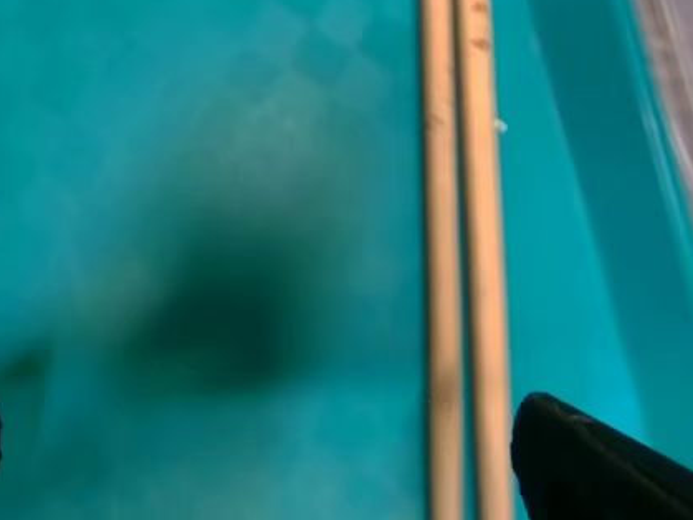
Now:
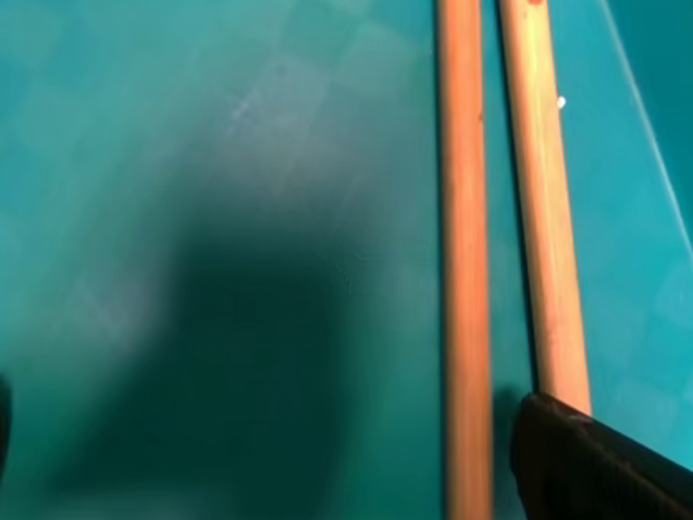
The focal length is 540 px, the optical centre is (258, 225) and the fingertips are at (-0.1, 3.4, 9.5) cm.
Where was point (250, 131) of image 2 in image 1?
[263, 134]
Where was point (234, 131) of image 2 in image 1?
[250, 132]
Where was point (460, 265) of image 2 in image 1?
[438, 247]
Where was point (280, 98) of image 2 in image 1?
[287, 108]
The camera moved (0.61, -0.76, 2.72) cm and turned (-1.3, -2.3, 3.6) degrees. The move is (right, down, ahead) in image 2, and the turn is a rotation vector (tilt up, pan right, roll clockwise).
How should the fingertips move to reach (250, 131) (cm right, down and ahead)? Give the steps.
Same point in image 1: (263, 134)
Lens distortion: small
With the camera's turn undone = (263, 134) rotated by (1.3, 2.3, -3.6) degrees = (279, 120)
Parallax in x = 279 - 250 = 29 px
Pixels from centre = 279 - 258 = 21 px
Depth = (focal length * move right - pixels from centre * move ahead) / parallax = (540 * 0.61 - 21 * 2.72) / 29 = (329.4 - 57.12) / 29 = 272.28 / 29 = 9.4 cm
Right of the camera = (x - centre x) * depth / focal length = (250 - 258) * 9.4 / 540 = -0.1 cm
Down from the camera = (y - centre y) * depth / focal length = (131 - 225) * 9.4 / 540 = -1.6 cm
From the fingertips = (right, down, depth) - fingertips = (-0.1, -1.6, 9.4) - (-0.1, 3.4, 9.5) = (0.0, -5.0, -0.1) cm
Is that point where the fingertips would close? no
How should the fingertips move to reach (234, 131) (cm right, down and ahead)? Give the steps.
Same point in image 1: (250, 132)
Lens distortion: small
With the camera's turn undone = (250, 132) rotated by (1.3, 2.3, -3.6) degrees = (265, 119)
Parallax in x = 265 - 234 = 31 px
Pixels from centre = 265 - 258 = 7 px
Depth = (focal length * move right - pixels from centre * move ahead) / parallax = (540 * 0.61 - 7 * 2.72) / 31 = (329.4 - 19.04) / 31 = 310.36 / 31 = 10.0 cm
Right of the camera = (x - centre x) * depth / focal length = (234 - 258) * 10.0 / 540 = -0.4 cm
Down from the camera = (y - centre y) * depth / focal length = (131 - 225) * 10.0 / 540 = -1.7 cm
From the fingertips = (right, down, depth) - fingertips = (-0.4, -1.7, 10.0) - (-0.1, 3.4, 9.5) = (-0.3, -5.1, 0.5) cm
Is that point where the fingertips would close? no
